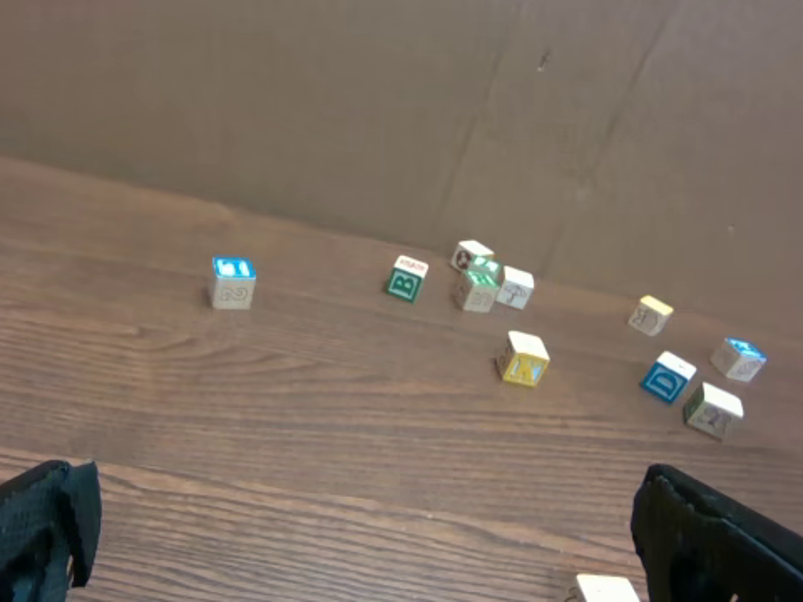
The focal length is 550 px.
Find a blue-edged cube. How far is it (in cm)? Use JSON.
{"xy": [671, 373], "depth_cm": 47.4}
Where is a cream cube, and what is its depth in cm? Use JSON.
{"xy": [711, 408], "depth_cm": 44.3}
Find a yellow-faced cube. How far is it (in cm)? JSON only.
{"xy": [522, 362], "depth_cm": 43.6}
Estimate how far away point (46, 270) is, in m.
0.416
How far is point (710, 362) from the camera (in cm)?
57.5
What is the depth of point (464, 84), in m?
0.552
